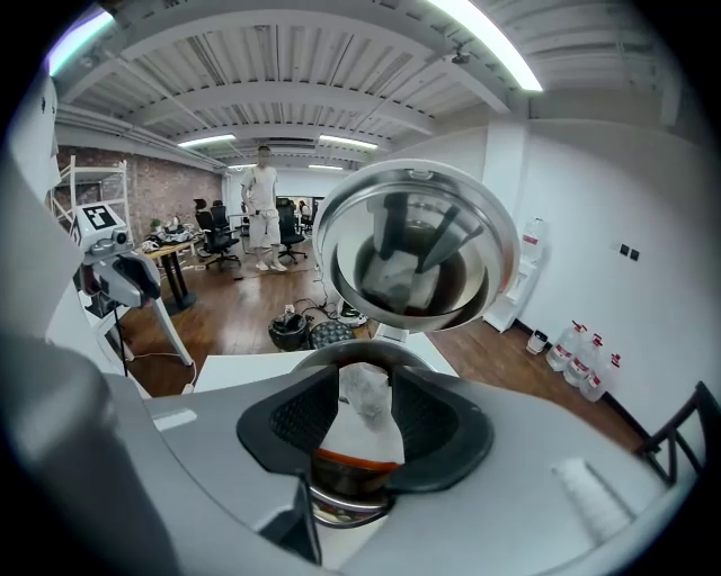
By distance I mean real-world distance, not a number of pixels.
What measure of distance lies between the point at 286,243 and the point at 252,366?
2.848 m

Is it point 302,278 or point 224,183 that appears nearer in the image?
point 302,278

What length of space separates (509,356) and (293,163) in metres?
6.700

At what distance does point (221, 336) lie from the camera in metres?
1.281

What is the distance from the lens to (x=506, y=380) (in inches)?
43.08

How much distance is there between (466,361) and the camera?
1.298 meters

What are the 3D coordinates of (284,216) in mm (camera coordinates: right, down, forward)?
(-1528, -1321, 2998)

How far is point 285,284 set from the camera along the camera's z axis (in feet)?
7.510

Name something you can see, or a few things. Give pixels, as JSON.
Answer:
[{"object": "lid", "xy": [417, 253]}, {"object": "tea bag", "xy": [364, 393]}]

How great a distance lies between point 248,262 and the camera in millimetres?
2841

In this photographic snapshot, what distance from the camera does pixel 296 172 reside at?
4.678 meters

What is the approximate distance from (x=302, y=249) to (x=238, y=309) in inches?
94.33

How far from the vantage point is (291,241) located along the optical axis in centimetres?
281.4

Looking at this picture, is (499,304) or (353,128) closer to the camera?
(499,304)

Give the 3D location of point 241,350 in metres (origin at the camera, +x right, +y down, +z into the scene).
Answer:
(-1.035, 0.566, 1.212)

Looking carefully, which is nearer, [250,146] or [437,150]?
[437,150]

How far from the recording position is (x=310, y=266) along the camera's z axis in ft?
9.691

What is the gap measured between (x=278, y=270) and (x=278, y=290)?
704 millimetres
